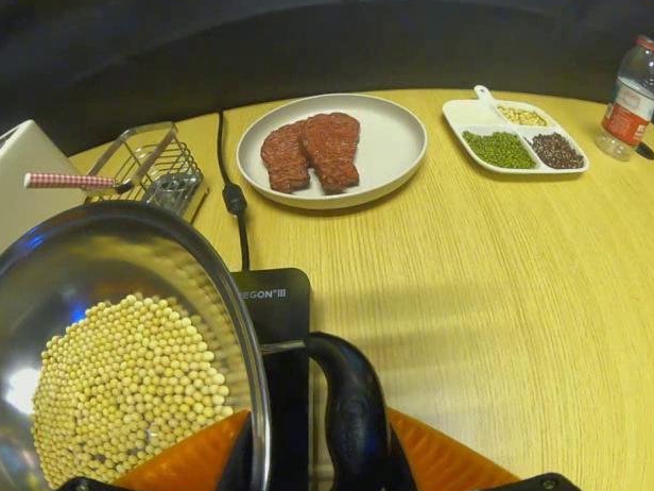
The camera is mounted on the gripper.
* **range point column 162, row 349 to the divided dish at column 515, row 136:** 43 centimetres
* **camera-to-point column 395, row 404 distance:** 21 centimetres
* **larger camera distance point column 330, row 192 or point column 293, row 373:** Point column 330, row 192
